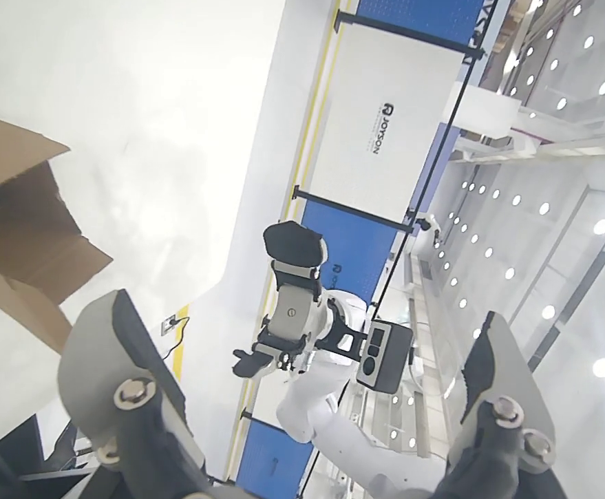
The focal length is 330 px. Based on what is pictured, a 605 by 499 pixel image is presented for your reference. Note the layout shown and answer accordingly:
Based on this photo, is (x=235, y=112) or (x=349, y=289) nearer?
(x=235, y=112)

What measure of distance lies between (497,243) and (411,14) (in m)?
5.458

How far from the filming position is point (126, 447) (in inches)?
2.56

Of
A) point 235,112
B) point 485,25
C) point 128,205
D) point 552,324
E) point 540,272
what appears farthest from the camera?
point 540,272

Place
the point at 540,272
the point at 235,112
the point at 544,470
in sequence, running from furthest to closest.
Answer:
the point at 540,272 → the point at 235,112 → the point at 544,470

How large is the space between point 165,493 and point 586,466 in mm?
5721

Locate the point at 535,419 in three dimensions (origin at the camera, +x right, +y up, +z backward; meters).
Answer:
(0.059, -0.042, -0.073)

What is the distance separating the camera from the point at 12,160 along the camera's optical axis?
0.182m

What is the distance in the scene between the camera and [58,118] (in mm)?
307

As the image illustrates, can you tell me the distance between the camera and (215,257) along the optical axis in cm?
72.0

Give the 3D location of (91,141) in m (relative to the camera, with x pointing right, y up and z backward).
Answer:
(-0.209, 0.107, -0.348)

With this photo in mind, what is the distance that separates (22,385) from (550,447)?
0.470m

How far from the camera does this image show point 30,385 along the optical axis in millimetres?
353

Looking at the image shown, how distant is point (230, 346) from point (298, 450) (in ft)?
6.140

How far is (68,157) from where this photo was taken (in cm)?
32.8

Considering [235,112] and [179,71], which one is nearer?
[179,71]

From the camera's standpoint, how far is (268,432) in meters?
3.815

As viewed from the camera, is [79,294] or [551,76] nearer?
[79,294]

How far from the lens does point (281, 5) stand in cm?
62.5

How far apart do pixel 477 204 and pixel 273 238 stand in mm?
7935

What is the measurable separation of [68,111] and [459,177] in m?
8.021

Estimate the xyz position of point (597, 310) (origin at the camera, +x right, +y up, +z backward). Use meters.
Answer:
(4.423, -0.856, -4.477)

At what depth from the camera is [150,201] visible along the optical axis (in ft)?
1.519
